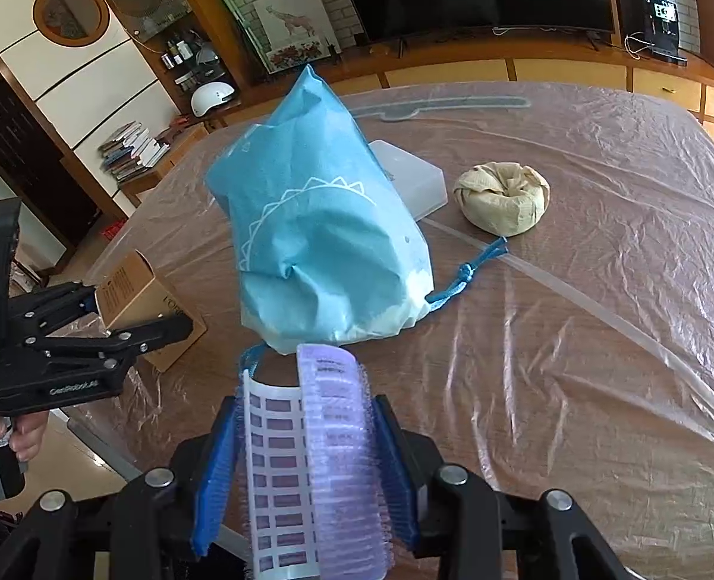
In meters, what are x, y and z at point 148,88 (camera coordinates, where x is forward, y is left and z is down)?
(1.753, 1.235, -1.304)

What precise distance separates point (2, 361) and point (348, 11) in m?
2.184

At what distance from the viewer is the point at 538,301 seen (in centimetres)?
17.4

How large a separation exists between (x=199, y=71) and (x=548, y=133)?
2.259 metres

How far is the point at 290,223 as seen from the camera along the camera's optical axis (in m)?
0.161

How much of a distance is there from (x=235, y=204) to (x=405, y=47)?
1.767 meters

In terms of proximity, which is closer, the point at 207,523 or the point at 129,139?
the point at 207,523

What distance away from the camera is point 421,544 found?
62 mm

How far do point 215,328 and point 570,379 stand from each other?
0.699 feet

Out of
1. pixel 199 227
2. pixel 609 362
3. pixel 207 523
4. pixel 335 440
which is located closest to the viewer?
pixel 207 523

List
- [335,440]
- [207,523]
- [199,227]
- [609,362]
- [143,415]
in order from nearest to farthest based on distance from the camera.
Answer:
[207,523], [335,440], [609,362], [143,415], [199,227]

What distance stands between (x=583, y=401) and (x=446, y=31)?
181.2 centimetres

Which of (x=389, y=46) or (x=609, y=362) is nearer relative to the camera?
(x=609, y=362)

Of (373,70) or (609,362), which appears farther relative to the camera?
(373,70)

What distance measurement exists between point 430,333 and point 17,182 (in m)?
3.482

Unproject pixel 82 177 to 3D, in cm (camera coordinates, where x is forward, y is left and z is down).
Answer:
(152.6, 147.4, -66.4)

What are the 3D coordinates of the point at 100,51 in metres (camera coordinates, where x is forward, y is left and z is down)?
(1.381, 1.393, -1.447)

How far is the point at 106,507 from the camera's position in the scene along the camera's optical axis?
0.057 metres

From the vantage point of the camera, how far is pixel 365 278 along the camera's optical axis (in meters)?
0.169

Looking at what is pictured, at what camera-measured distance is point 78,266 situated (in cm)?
232.8

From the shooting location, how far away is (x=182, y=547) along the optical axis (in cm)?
5.3

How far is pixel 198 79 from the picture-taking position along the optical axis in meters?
1.841

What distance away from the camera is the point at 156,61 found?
1.733m
